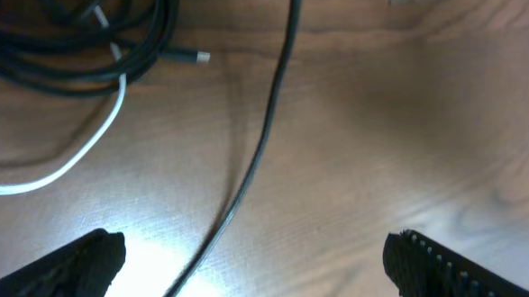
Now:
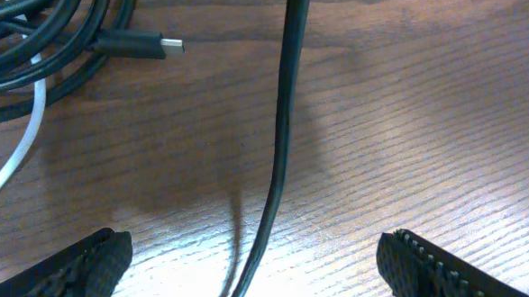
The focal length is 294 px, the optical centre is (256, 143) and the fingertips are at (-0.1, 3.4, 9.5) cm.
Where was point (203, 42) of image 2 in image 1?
[215, 53]
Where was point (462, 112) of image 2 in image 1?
[382, 116]
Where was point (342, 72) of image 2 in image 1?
[298, 77]
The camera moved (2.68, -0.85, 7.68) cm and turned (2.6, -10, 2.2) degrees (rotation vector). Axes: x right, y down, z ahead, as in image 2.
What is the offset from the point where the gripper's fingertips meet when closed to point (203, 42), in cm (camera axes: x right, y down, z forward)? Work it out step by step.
Match in image 1: (215, 53)
Lens distortion: small
With the camera's turn undone = (215, 53) rotated by (-2.6, 10, -2.2) degrees = (264, 69)
Shift in x = 264 - 203 = 61 px
Pixels from centre = 264 - 256 = 8 px
Depth = (focal length * move right - pixels from centre * move ahead) / shift = (294 * 2.68 - 8 * 7.68) / 61 = (787.92 - 61.44) / 61 = 726.48 / 61 = 11.9 cm
Right of the camera = (x - centre x) * depth / focal length = (203 - 256) * 11.9 / 294 = -2.1 cm
Down from the camera = (y - centre y) * depth / focal length = (42 - 143) * 11.9 / 294 = -4.1 cm
From the fingertips = (right, down, depth) - fingertips = (-2.1, -4.1, 11.9) - (-0.1, 3.4, 9.5) = (-2.0, -7.5, 2.4) cm
Between the fingers? no
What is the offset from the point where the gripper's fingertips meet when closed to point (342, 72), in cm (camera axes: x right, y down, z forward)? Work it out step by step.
Match in image 1: (298, 77)
Lens distortion: small
With the camera's turn undone = (298, 77) rotated by (-2.6, 10, -2.2) degrees = (349, 86)
Shift in y = 86 - 72 = 14 px
Pixels from centre = 86 - 143 = -57 px
Depth = (focal length * move down - pixels from centre * move ahead) / shift = (294 * (-0.85) - (-57) * 7.68) / 14 = (-249.9 - (-437.76)) / 14 = 187.86 / 14 = 13.4 cm
Right of the camera = (x - centre x) * depth / focal length = (342 - 256) * 13.4 / 294 = 3.9 cm
Down from the camera = (y - centre y) * depth / focal length = (72 - 143) * 13.4 / 294 = -3.2 cm
From the fingertips = (right, down, depth) - fingertips = (3.9, -3.2, 13.4) - (-0.1, 3.4, 9.5) = (4.0, -6.6, 3.9) cm
Between the fingers? no
